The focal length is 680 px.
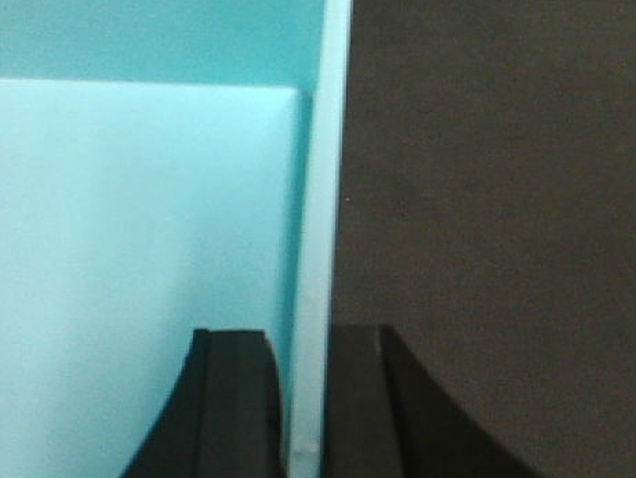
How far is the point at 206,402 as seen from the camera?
0.10m

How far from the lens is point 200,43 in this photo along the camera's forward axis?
0.24m

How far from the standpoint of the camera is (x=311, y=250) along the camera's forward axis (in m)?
0.12

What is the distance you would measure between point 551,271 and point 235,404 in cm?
49.2

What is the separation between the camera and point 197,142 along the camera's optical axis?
0.24m

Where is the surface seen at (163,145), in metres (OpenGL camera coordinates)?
(-0.056, 0.034, -0.242)

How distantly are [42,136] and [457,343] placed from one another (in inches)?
14.30

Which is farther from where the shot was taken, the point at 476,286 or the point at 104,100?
the point at 476,286

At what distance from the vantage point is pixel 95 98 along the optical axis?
0.800 ft

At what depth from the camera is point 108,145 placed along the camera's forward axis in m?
0.24

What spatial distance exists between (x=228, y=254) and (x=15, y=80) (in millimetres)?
101

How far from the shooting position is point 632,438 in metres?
0.48

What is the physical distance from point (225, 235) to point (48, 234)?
0.06 metres

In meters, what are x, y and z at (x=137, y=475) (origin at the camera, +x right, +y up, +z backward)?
(-0.021, -0.027, -0.081)

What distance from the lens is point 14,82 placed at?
0.24m

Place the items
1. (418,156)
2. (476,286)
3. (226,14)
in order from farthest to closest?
1. (418,156)
2. (476,286)
3. (226,14)

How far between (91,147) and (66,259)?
0.04 metres

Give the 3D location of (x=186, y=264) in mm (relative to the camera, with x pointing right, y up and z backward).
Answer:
(-46, -9, -237)

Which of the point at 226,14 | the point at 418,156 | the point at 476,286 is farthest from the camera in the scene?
the point at 418,156

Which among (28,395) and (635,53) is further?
(635,53)

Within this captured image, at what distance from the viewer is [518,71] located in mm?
668

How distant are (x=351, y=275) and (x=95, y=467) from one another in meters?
0.34

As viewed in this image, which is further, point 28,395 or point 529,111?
point 529,111
